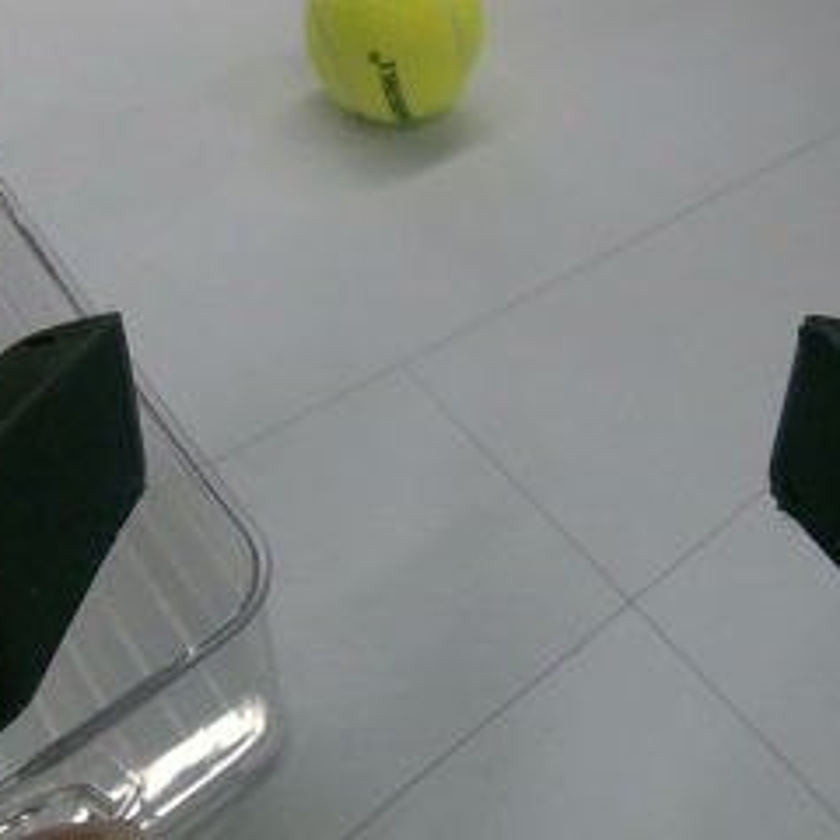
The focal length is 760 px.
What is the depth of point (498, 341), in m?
0.232
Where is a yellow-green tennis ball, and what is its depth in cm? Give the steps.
Position in the image: (390, 47)
Edges: (313, 61), (474, 61)
Apparent size = 474 - 313 = 161 px
True size ≈ 5.8 cm
Distance from the camera = focal length * true size / apparent size = 760 * 5.8 / 161 = 27.4 cm
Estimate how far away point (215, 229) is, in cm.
25.4
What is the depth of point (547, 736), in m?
0.163
